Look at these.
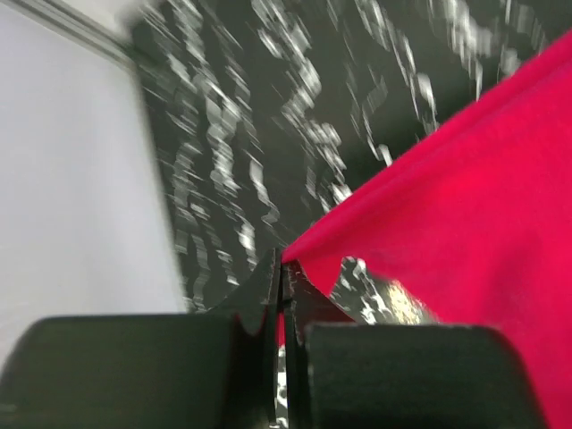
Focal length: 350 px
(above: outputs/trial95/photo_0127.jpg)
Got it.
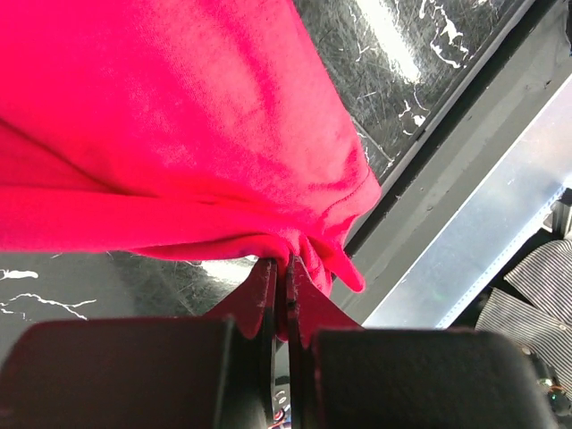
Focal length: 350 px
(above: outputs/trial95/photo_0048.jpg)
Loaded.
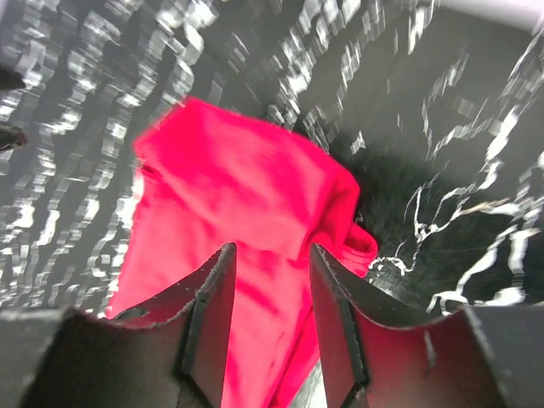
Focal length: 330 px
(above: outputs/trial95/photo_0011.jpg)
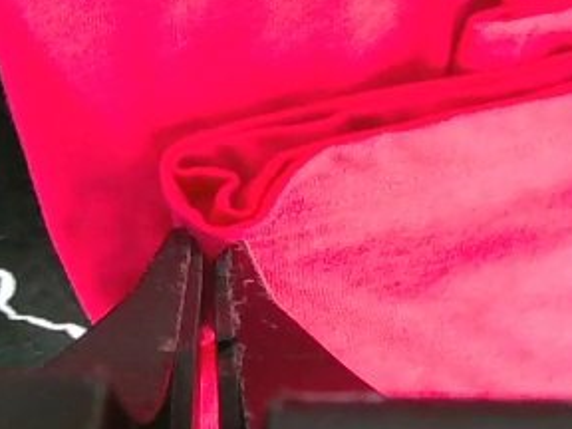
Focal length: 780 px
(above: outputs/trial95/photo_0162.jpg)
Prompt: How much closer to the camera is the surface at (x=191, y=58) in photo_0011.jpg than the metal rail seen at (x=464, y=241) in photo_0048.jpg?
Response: 10.2cm.

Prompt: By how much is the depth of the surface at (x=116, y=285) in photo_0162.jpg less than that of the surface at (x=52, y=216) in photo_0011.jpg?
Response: 28.0cm.

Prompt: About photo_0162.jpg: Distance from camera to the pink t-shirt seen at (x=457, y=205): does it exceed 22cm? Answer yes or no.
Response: No.

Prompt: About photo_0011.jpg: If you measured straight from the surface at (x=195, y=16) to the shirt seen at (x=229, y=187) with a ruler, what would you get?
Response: Approximately 21.1cm.

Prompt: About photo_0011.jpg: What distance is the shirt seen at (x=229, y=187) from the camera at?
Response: Approximately 27.7cm.

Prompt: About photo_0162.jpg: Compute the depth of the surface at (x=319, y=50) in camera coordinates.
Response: Approximately 14.7cm.

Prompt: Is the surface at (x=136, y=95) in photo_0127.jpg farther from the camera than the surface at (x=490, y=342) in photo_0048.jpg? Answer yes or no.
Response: Yes.

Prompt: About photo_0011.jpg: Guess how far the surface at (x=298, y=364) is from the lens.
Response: Approximately 26.8cm.

